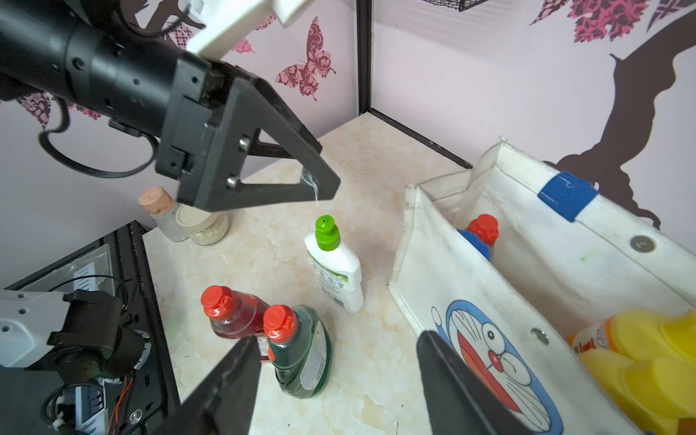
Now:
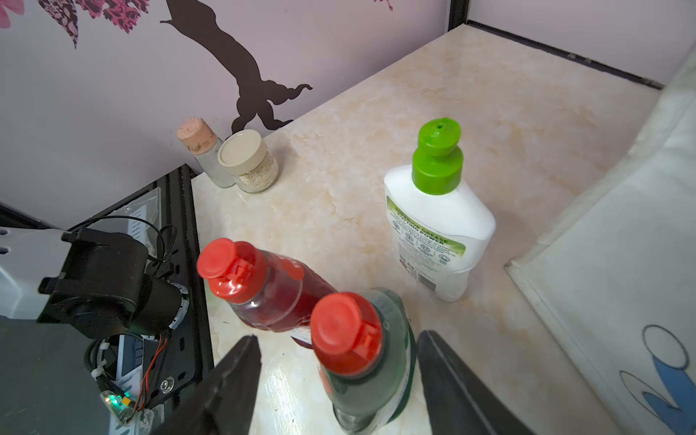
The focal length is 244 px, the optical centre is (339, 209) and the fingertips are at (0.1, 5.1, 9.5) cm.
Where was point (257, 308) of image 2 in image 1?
[229, 324]
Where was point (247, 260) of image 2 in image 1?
[228, 295]
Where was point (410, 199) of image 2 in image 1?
[317, 253]
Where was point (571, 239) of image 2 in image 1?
[404, 267]
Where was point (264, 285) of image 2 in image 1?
[235, 310]
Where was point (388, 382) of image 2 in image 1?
[303, 347]
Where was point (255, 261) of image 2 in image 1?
[232, 296]
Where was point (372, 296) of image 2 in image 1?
[296, 308]
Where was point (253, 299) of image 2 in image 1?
[227, 319]
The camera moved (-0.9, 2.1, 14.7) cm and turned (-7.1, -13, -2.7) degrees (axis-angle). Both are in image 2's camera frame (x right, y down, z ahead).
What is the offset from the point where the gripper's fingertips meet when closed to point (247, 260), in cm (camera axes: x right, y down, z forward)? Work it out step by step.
Match in image 1: (228, 295)
Lens distortion: small
With the camera's turn undone = (228, 295) rotated by (7.1, 13, 2.7) degrees = (289, 254)
Shift in x = 289 − 247 = 42 px
Pixels from centre = 289 − 339 = -50 px
Depth = (focal length × move right − pixels from centre × move ahead) / shift = (244 × (-0.9) − (-50) × 14.7) / 42 = (-219.6 − (-735)) / 42 = 515.4 / 42 = 12.3 cm
Right of the camera ≈ -4.6 cm
Down from the camera ≈ 2.4 cm
From the fingertips = (right, down, depth) − fingertips = (-4.6, 2.4, 12.3) − (0.1, 5.1, 9.5) = (-4.7, -2.7, 2.8) cm
Between the fingers? no
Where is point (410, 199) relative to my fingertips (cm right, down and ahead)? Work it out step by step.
Match in image 1: (317, 253)
Lens distortion: small
With the camera's turn undone = (317, 253) rotated by (7.1, 13, 2.7) degrees = (371, 223)
Shift in x = 371 − 410 = -39 px
Pixels from centre = 371 − 339 = 32 px
Depth = (focal length × move right − pixels from centre × move ahead) / shift = (244 × (-0.9) − 32 × 14.7) / (-39) = (-219.6 − 470.4) / (-39) = -690 / (-39) = 17.7 cm
Right of the camera = (x − centre x) × depth / focal length = (410 − 339) × 17.7 / 244 = 5.2 cm
Down from the camera = (y − centre y) × depth / focal length = (199 − 209) × 17.7 / 244 = -0.7 cm
From the fingertips = (right, down, depth) − fingertips = (5.2, -0.7, 17.7) − (0.1, 5.1, 9.5) = (5.1, -5.8, 8.2) cm
Between the fingers? no
